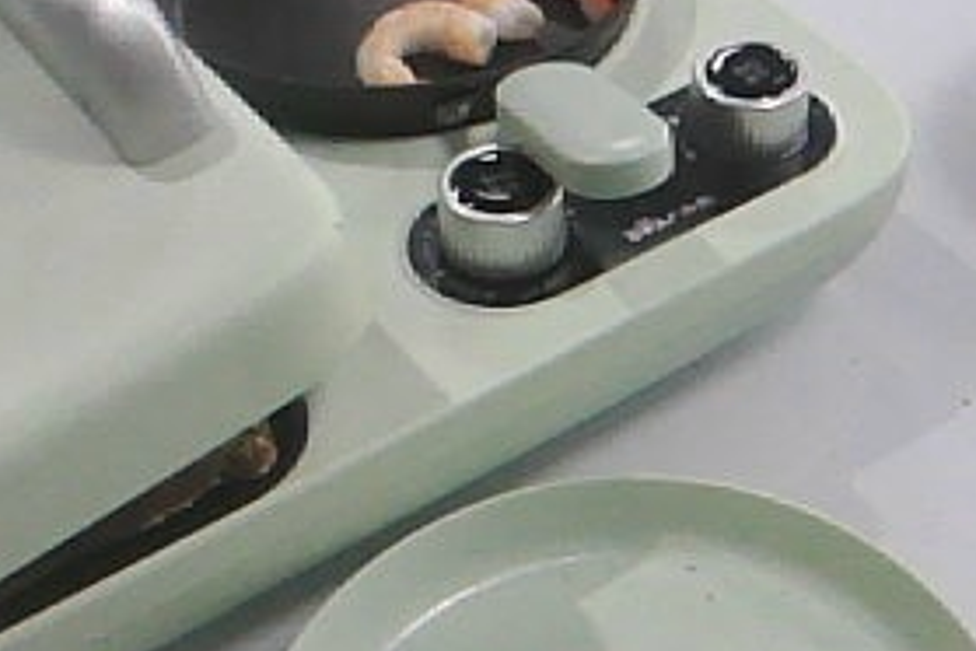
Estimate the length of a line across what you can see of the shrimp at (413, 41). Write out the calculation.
Real size ≈ 4.2 cm
Edge pixels: (353, 57), (489, 21)
Size in pixels = sqrt((489 - 353)^2 + (57 - 21)^2) = 141 px
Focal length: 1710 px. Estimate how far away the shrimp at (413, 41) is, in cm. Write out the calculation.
Distance from the camera = focal length * real size / size in pixels = 1710 * 4.2 / 141 = 50.9 cm
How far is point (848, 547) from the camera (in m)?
0.445
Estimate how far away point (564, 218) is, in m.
0.449
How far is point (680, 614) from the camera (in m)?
0.449
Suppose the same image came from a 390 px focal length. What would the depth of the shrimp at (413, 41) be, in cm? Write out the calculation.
Distance from the camera = focal length * real size / size in pixels = 390 * 4.2 / 141 = 11.6 cm
